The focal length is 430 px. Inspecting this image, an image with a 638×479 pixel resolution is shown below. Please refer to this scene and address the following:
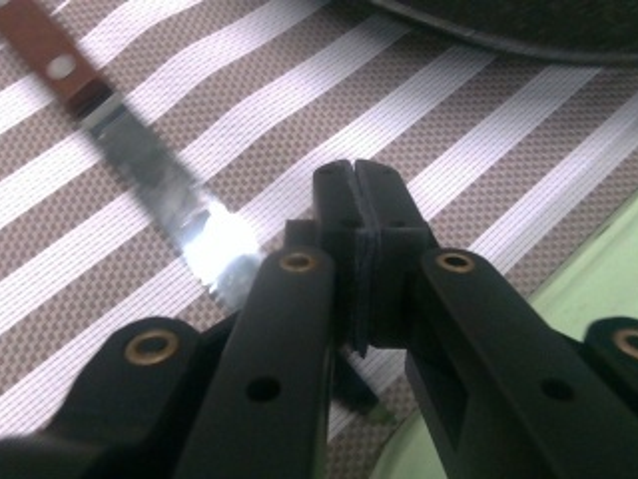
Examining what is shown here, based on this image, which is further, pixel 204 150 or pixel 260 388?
pixel 204 150

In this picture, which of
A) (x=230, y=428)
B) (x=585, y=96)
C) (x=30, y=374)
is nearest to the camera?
(x=230, y=428)

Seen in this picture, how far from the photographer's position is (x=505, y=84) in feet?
0.397

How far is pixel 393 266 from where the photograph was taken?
0.082 metres

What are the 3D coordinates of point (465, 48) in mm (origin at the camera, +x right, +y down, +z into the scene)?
(42, -55, 123)

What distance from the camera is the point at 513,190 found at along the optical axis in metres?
0.113

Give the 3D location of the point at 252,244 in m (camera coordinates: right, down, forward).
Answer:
(-0.017, 0.001, 0.107)

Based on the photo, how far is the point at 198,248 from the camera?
106 millimetres

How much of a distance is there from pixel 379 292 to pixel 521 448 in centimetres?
3.9

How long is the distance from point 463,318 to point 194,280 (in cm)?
6.5

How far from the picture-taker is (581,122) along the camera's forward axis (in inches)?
4.68

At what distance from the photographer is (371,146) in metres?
0.114

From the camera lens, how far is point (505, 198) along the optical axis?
112 millimetres

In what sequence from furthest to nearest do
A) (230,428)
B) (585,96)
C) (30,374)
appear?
(585,96) > (30,374) > (230,428)

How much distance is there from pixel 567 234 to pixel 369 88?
65 mm

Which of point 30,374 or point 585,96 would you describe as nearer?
point 30,374

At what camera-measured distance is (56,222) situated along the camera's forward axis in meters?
0.107

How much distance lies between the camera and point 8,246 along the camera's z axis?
105mm

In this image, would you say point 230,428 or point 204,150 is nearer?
point 230,428

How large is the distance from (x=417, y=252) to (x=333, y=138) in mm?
46

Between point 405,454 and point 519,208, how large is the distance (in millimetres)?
67

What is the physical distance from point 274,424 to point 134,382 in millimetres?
21

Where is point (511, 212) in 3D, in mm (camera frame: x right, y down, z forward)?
(50, -7, 111)
